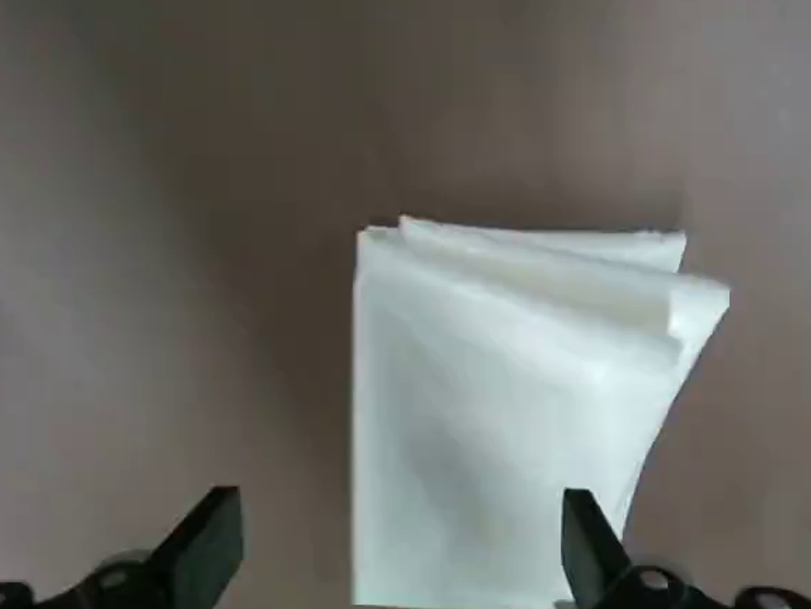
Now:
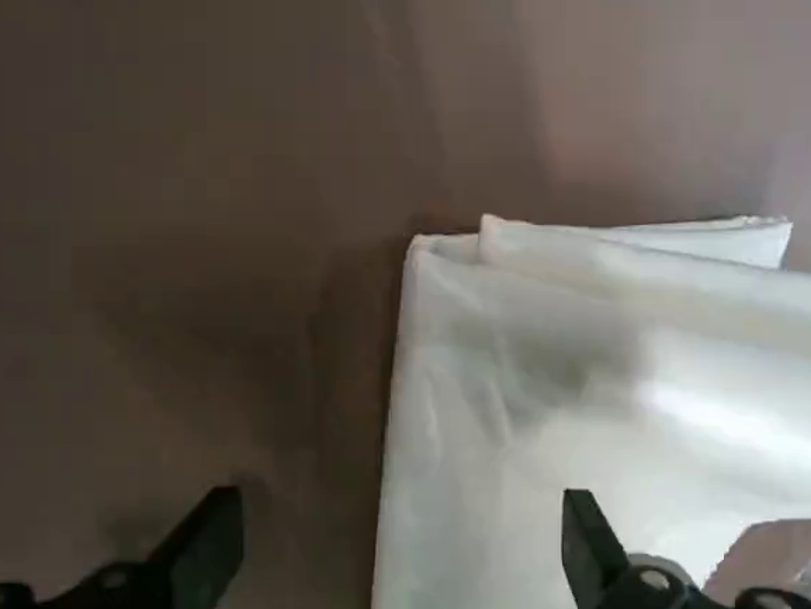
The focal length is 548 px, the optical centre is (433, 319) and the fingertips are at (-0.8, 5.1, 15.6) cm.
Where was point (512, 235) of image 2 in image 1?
[419, 230]
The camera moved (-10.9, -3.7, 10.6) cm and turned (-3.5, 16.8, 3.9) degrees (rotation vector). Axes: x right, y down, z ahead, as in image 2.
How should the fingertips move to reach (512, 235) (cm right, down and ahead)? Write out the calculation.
In image 1: (419, 230)
Lens distortion: small
Without the rotation = (419, 230) rotated by (3.5, -16.8, -3.9) degrees = (243, 196)
Shift in x = 243 − 512 = -269 px
Pixels from centre = 243 − 433 = -190 px
Depth = (focal length × move right − pixels from centre × move ahead) / shift = (548 × (-10.9) − (-190) × 10.6) / (-269) = (-5973.2 − (-2014)) / (-269) = -3959.2 / (-269) = 14.7 cm
Right of the camera = (x − centre x) × depth / focal length = (512 − 433) × 14.7 / 548 = 2.1 cm
Down from the camera = (y − centre y) × depth / focal length = (235 − 319) × 14.7 / 548 = -2.3 cm
Offset = (right, down, depth) − fingertips = (2.1, -2.3, 14.7) − (-0.8, 5.1, 15.6) = (2.9, -7.4, -0.9) cm
Would closing now pinch that exact spot? no
